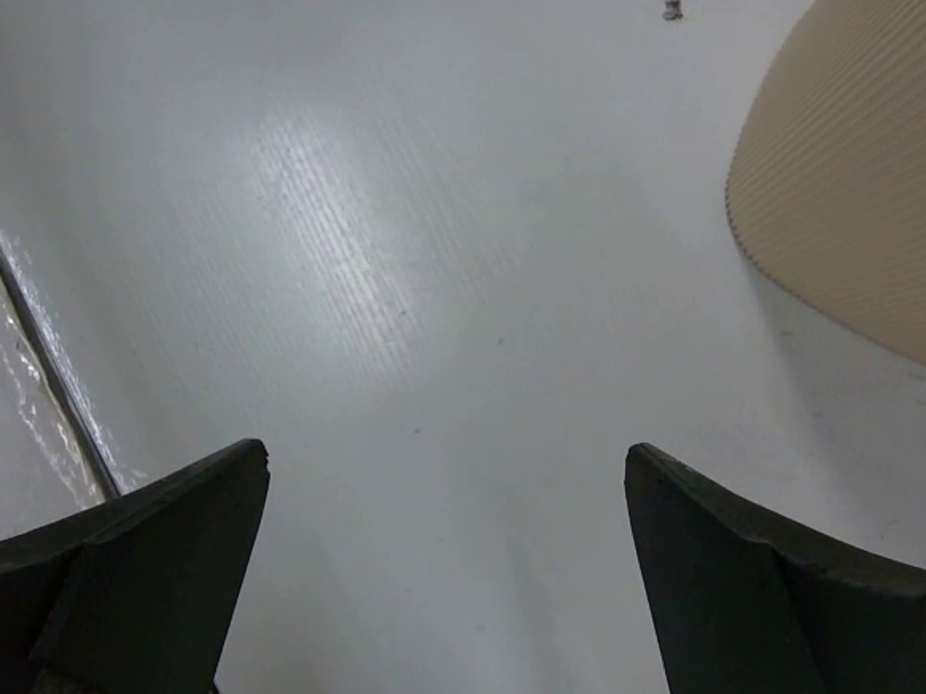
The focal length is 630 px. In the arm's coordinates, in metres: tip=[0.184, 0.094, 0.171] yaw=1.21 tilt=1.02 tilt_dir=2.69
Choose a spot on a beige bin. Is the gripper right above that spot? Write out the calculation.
Beige bin: pixel (844, 191)
Where the gripper would land: (412, 462)
Gap right in the image ≈ 0.178 m
Gap up in the image ≈ 0.114 m
Image right, in the arm's axes = (cos(yaw), sin(yaw)) = (cos(1.21), sin(1.21)) = (0.353, 0.936)
Image up, in the arm's axes = (-sin(yaw), cos(yaw)) = (-0.936, 0.353)
Move = gap right × image right + gap up × image up = 0.178 × (0.353, 0.936) + 0.114 × (-0.936, 0.353) = (-0.044, 0.207) m
Target = tip + move = (0.184, 0.094) + (-0.044, 0.207) = (0.140, 0.301) m
Distance to move = √((-0.044)² + 0.207²) = 0.212 m
Lined up (within 0.02 m)? 0.212 ≥ 0.02, so no
